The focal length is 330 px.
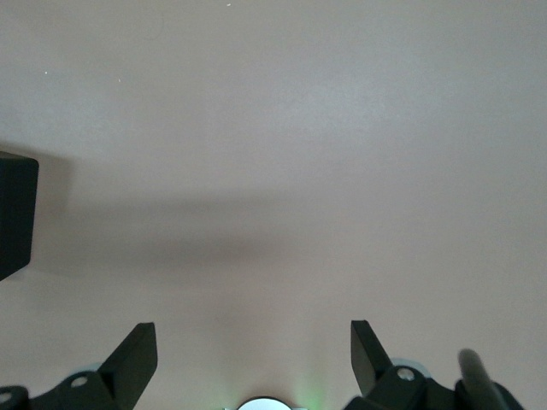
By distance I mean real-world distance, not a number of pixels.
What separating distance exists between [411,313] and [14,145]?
2.804 feet

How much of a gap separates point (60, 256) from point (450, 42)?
33.72 inches

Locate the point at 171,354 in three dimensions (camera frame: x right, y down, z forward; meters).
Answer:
(-0.225, 0.321, 0.710)

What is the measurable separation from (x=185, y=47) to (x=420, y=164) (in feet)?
1.59

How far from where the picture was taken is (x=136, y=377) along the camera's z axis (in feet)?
0.42

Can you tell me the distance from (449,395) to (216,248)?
587 millimetres

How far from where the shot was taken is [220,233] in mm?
656

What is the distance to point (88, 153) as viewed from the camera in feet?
2.09

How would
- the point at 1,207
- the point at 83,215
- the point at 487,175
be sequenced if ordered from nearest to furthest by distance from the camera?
the point at 1,207 < the point at 487,175 < the point at 83,215

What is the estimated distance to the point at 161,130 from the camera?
624mm

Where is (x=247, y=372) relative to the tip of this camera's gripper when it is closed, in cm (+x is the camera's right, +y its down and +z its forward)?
(-5.0, 30.0, 54.6)

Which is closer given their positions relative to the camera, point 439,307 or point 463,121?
point 463,121

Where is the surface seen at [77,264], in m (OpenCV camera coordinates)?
(-0.412, 0.121, 0.682)

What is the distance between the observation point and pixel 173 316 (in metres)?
0.69

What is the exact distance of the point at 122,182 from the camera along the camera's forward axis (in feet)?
2.12

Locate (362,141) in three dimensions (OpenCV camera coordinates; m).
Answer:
(0.161, -0.120, 0.612)

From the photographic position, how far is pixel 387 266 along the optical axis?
0.65m

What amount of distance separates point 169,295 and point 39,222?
0.990ft

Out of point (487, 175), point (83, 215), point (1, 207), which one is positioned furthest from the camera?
point (83, 215)

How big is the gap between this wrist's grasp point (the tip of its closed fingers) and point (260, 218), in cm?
48.5

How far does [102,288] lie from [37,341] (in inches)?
8.07

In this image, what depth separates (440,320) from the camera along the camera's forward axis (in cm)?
66.9

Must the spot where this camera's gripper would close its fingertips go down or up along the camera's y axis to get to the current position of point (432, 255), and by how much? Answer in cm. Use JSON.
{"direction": "down", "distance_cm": 3.7}

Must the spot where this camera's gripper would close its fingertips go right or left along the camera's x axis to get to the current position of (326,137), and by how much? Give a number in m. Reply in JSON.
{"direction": "right", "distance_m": 0.104}

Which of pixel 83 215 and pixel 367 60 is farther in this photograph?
pixel 83 215

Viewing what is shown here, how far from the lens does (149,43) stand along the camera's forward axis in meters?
0.60

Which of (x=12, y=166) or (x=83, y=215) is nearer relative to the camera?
(x=12, y=166)
